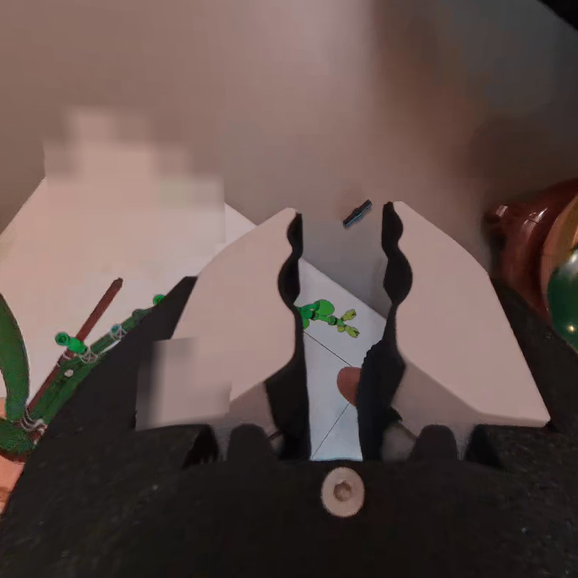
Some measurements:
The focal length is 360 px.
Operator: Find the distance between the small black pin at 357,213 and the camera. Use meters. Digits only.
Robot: 0.163
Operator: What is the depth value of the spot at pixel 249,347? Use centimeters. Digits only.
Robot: 7.9
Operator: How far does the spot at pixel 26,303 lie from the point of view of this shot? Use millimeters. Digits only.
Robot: 187
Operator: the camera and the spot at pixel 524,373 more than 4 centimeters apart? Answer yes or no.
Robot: Yes
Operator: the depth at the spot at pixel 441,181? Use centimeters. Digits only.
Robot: 15.9
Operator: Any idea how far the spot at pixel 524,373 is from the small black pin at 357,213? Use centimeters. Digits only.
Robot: 11.0
